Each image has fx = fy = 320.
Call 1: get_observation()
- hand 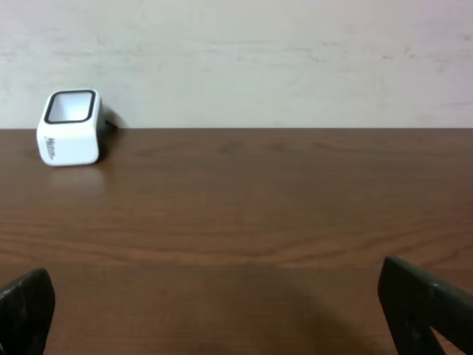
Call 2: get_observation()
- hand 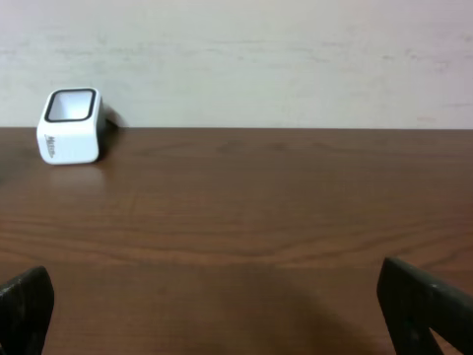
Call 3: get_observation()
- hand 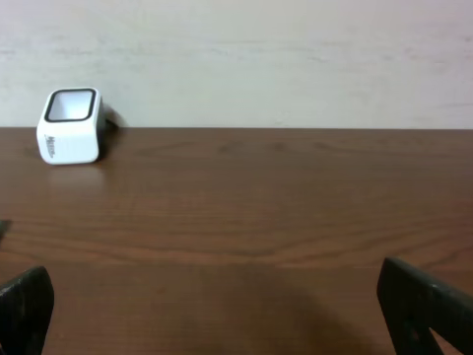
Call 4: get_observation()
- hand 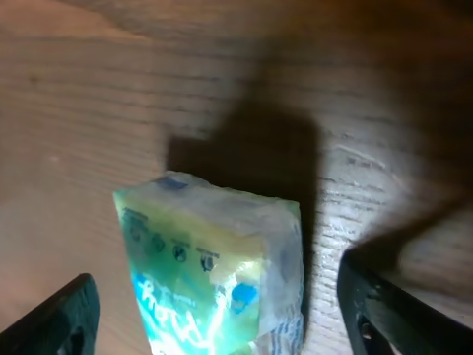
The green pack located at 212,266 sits 2 cm from the gripper's fingertips.
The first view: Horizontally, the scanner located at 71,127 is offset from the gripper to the left.
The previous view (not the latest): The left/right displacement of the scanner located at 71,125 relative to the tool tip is 21 cm to the left.
